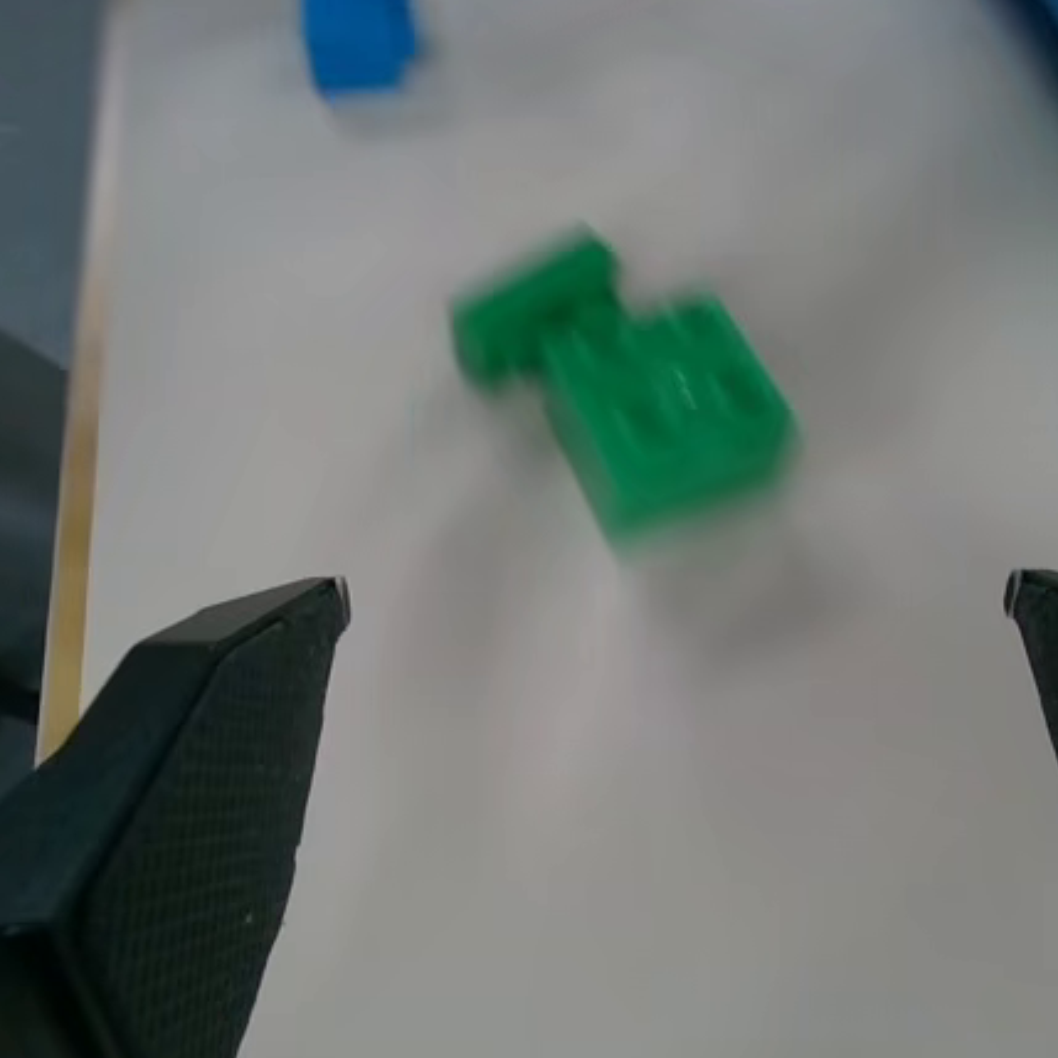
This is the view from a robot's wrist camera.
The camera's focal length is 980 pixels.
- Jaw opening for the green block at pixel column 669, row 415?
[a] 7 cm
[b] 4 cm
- [b]
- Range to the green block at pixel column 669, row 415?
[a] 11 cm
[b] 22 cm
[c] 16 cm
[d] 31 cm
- [c]
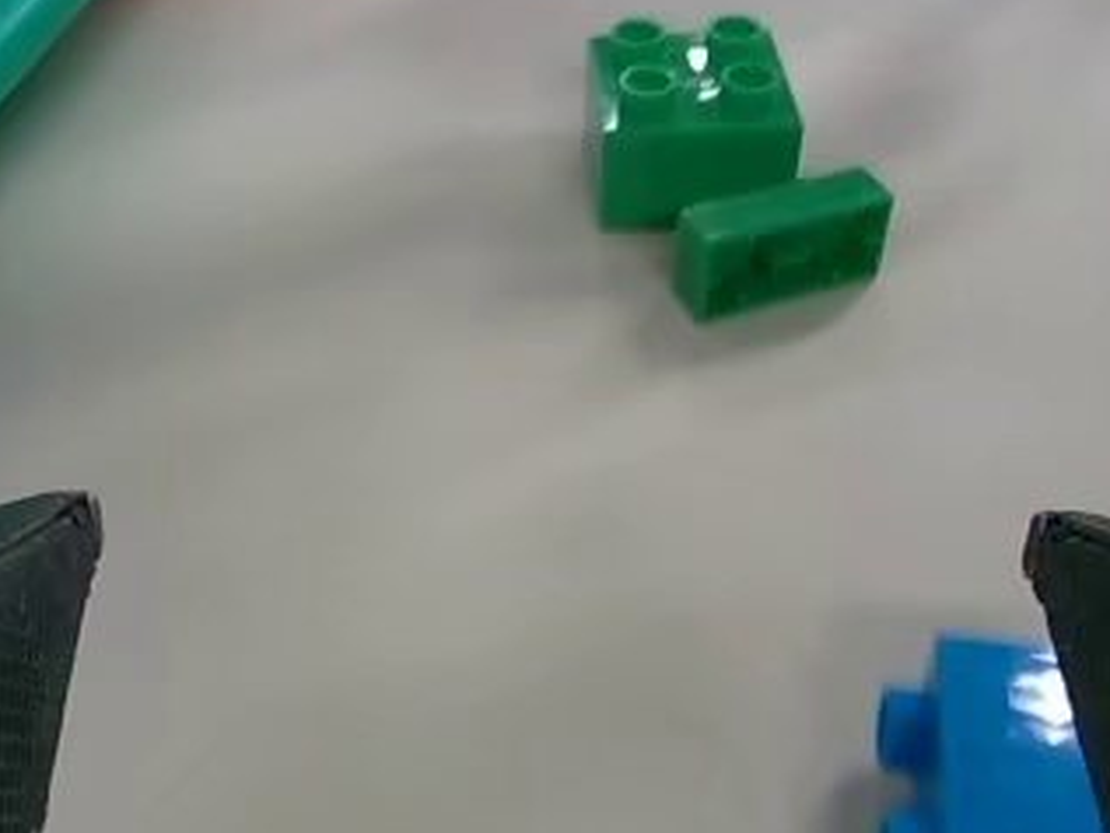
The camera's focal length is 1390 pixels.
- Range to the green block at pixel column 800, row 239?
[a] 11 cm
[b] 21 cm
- [b]
